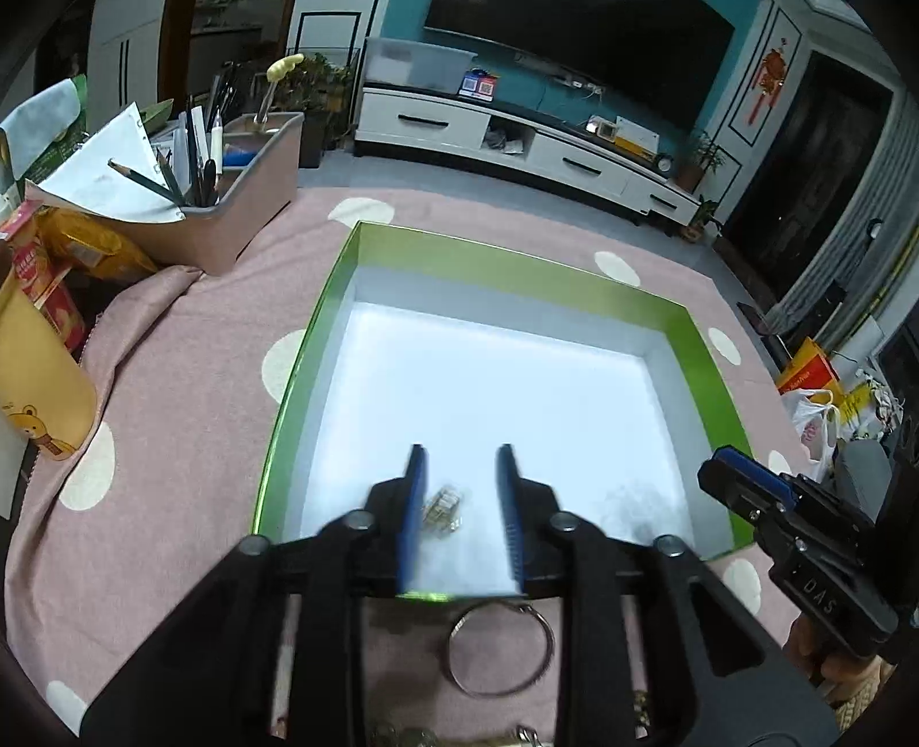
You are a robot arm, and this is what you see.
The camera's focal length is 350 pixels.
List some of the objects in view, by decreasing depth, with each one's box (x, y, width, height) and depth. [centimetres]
white tv cabinet: [355, 83, 345, 142]; 129.9 cm
green and white box: [253, 223, 499, 373]; 27.0 cm
black pen: [202, 159, 15, 48]; 21.1 cm
small metal jewelry piece: [423, 485, 39, 49]; 17.1 cm

